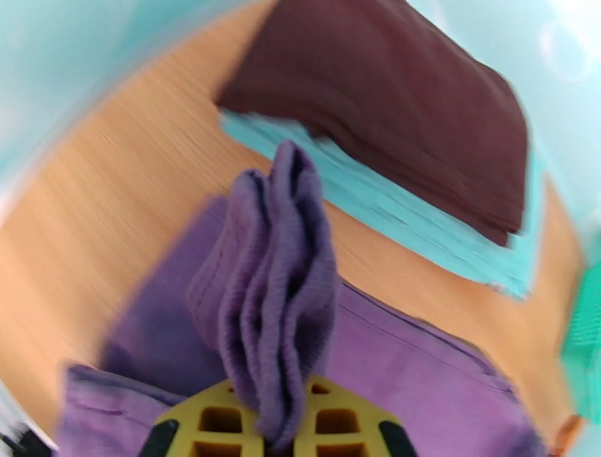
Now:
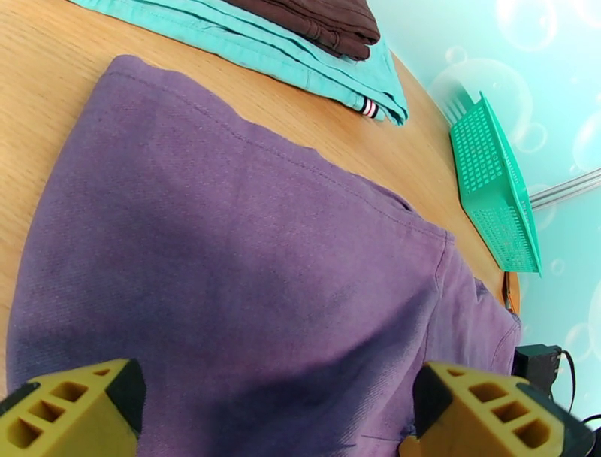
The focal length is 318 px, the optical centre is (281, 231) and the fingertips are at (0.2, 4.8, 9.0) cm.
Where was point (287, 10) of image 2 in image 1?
[455, 205]
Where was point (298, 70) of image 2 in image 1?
[445, 256]
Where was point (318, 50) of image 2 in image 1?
[468, 238]
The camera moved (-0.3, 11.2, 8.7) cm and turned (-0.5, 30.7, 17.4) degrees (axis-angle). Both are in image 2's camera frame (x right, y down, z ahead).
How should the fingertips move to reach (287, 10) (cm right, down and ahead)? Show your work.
Same point in image 1: (455, 205)
Lens distortion: too large to triangulate
Estimated depth: about 20.4 cm
Right of the camera: about 0.5 cm
Down from the camera: about -17.6 cm
Offset = (right, down, depth) - fingertips = (0.5, -17.6, 20.4) - (0.2, 4.8, 9.0) = (0.3, -22.4, 11.4) cm
Would the fingertips close on that exact spot? no
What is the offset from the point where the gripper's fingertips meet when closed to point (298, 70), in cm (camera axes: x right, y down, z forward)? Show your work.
Same point in image 1: (445, 256)
Lens distortion: too large to triangulate
Estimated depth: about 22.4 cm
Right of the camera: about 1.3 cm
Down from the camera: about -12.6 cm
Offset = (right, down, depth) - fingertips = (1.3, -12.6, 22.4) - (0.2, 4.8, 9.0) = (1.1, -17.4, 13.4) cm
Would the fingertips close on that exact spot? no
